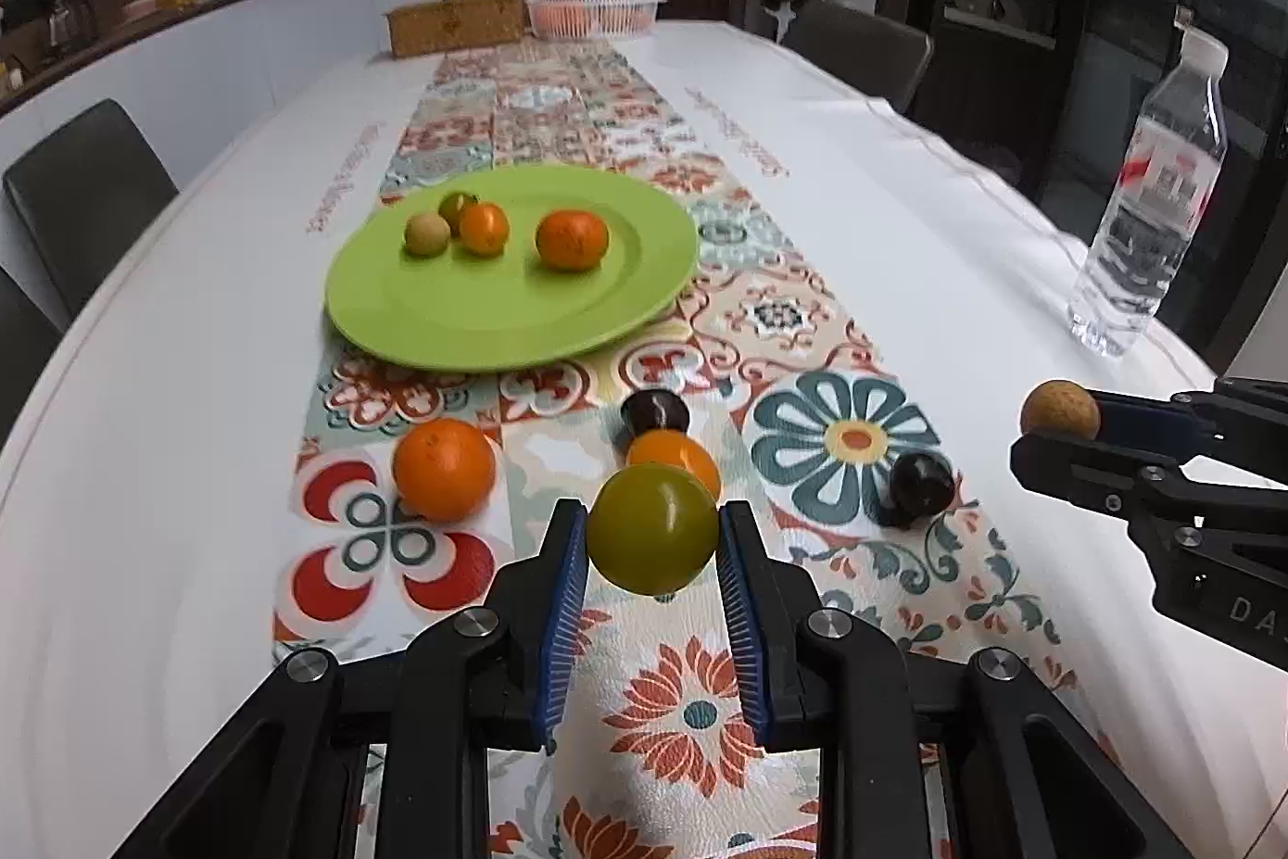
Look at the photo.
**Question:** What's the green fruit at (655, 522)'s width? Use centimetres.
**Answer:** I'd estimate 2.6 cm.

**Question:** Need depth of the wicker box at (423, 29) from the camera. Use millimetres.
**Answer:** It's 829 mm away.

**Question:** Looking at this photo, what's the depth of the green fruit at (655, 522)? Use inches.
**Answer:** About 4.2 in.

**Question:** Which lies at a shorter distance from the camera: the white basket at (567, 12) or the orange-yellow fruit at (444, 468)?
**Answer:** The orange-yellow fruit is nearer the lens.

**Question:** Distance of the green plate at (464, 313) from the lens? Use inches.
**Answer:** Close to 11.3 in.

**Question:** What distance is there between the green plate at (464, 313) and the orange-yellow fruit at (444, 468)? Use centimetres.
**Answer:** About 12.2 cm, straight-line.

